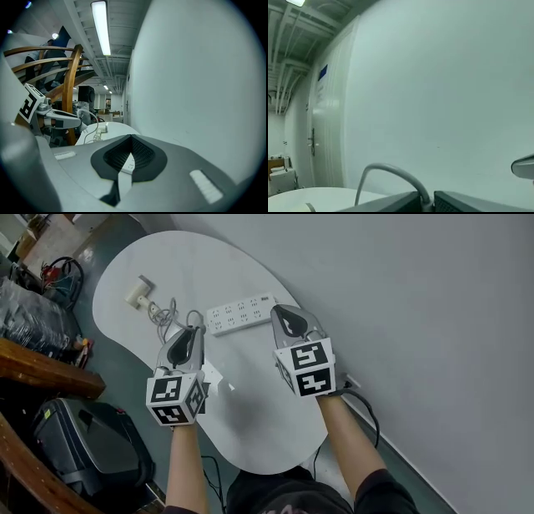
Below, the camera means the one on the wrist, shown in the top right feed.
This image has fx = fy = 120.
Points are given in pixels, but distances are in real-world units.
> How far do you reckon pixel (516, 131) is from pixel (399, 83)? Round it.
50 centimetres
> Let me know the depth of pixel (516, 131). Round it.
26 centimetres
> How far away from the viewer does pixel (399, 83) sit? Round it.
58 centimetres
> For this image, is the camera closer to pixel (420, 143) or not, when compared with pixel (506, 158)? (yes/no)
no
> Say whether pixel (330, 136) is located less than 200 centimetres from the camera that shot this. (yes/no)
yes
